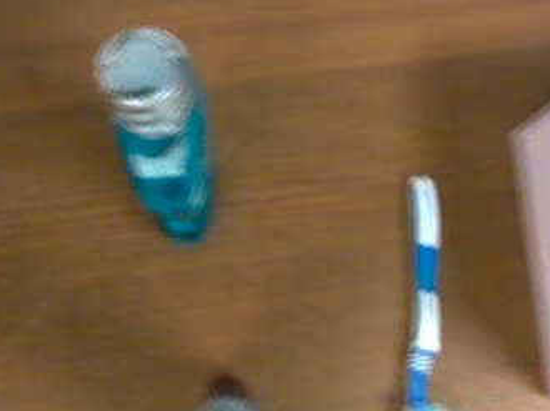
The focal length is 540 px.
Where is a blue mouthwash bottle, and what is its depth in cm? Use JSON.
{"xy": [144, 65], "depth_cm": 19.9}
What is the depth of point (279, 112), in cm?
38.5
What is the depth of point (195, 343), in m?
0.357
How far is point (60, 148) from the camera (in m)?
0.376
